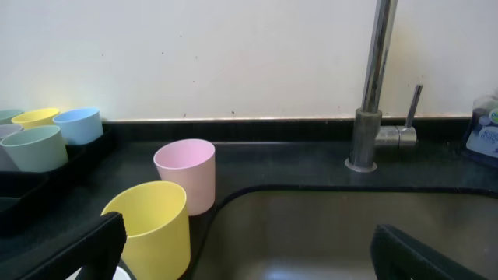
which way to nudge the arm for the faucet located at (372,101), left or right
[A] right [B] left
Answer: A
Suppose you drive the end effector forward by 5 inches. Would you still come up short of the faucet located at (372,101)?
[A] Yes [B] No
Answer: A
